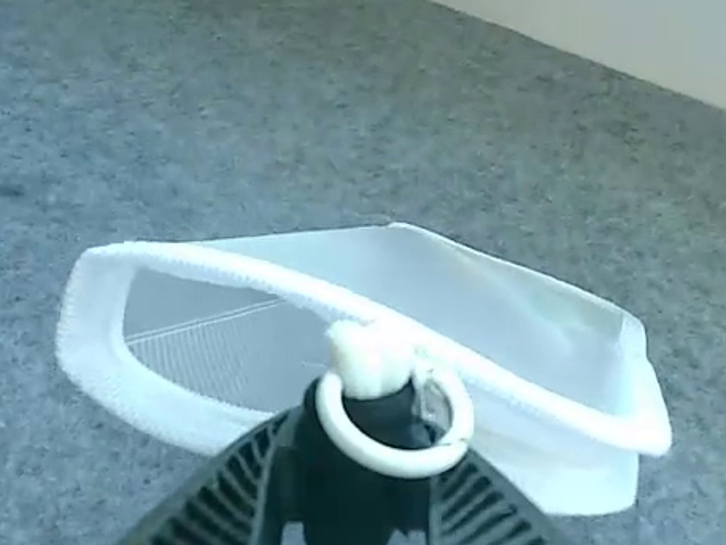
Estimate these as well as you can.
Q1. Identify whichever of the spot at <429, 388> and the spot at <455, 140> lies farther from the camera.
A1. spot at <455, 140>

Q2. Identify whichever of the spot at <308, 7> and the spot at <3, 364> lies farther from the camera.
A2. spot at <308, 7>

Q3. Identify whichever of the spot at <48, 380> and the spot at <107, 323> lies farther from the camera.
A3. spot at <48, 380>

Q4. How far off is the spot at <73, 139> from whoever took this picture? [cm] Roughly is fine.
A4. 43

